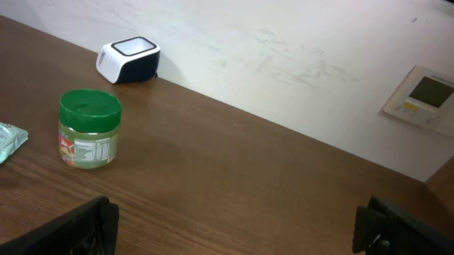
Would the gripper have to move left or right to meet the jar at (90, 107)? Left
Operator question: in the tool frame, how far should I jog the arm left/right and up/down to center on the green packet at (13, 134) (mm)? Left by 249 millimetres, down by 48 millimetres
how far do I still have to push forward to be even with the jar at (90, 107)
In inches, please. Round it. Around 7 inches
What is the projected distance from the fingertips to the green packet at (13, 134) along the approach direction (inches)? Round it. Around 7 inches
